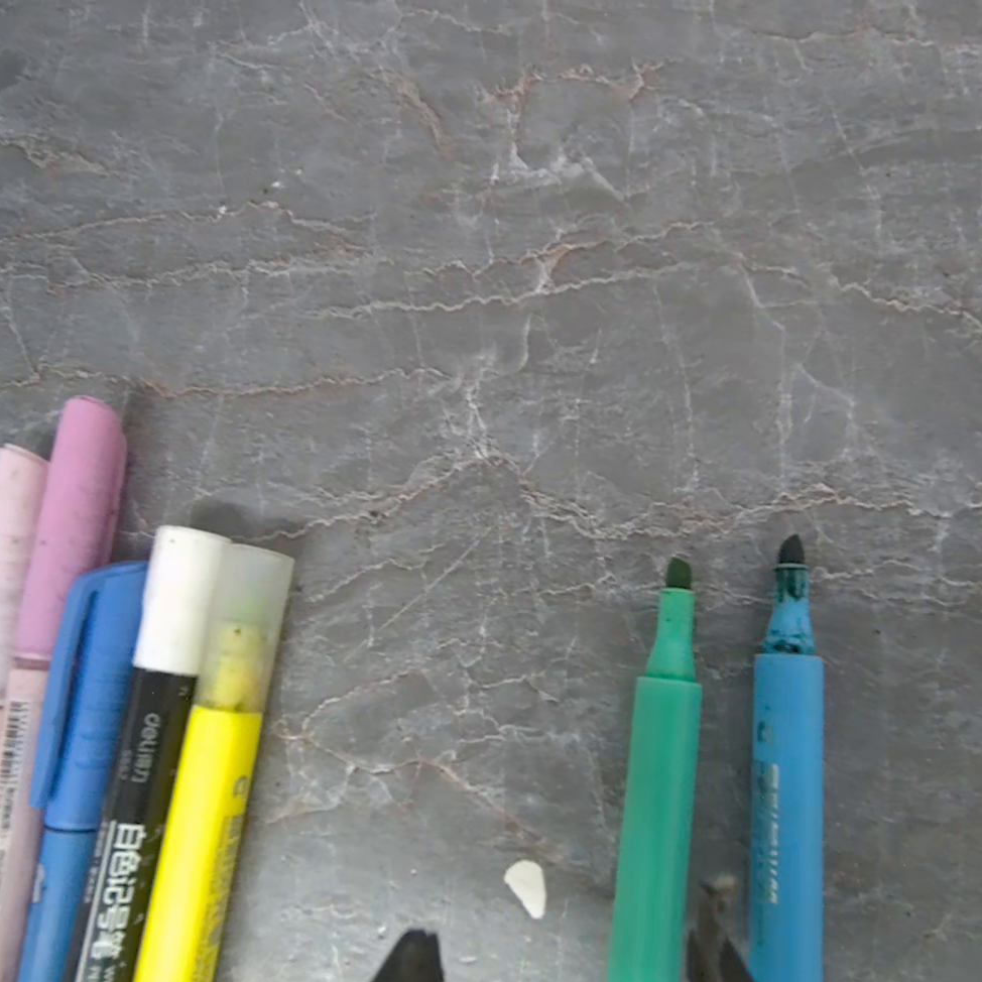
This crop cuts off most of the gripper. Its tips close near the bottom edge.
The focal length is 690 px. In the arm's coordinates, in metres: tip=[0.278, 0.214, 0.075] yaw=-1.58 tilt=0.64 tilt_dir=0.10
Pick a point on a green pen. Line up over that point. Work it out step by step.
Green pen: at (647, 838)
Spot straight below the gripper: (569, 866)
Gap right in the picture ≈ 0.018 m
Gap up in the picture ≈ 0.008 m
Picture right, in the arm's axes = (cos(yaw), sin(yaw)) = (cos(-1.58), sin(-1.58)) = (-0.009, -1.000)
Picture up, in the arm's axes = (-sin(yaw), cos(yaw)) = (1.000, -0.009)
Move = gap right · picture right + gap up · picture up = 0.018 · (-0.009, -1.000) + 0.008 · (1.000, -0.009) = (0.008, -0.018) m
Target = tip + move = (0.278, 0.214) + (0.008, -0.018) = (0.286, 0.196) m
Distance to move = √(0.008² + (-0.018)²) = 0.01970 m
Already lined up (within 0.02 m)? 0.01970 < 0.02, so yes
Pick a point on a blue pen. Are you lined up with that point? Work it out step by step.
Blue pen: at (787, 794)
Spot straight below the gripper: (569, 866)
Gap right in the picture ≈ 0.047 m
Gap up in the picture ≈ 0.016 m
Picture right, in the arm's axes = (cos(yaw), sin(yaw)) = (cos(-1.58), sin(-1.58)) = (-0.009, -1.000)
Picture up, in the arm's axes = (-sin(yaw), cos(yaw)) = (1.000, -0.009)
Move = gap right · picture right + gap up · picture up = 0.047 · (-0.009, -1.000) + 0.016 · (1.000, -0.009) = (0.016, -0.047) m
Target = tip + move = (0.278, 0.214) + (0.016, -0.047) = (0.294, 0.167) m
Distance to move = √(0.016² + (-0.047)²) = 0.050 m
Lined up (within 0.02 m)? 0.050 ≥ 0.02, so no
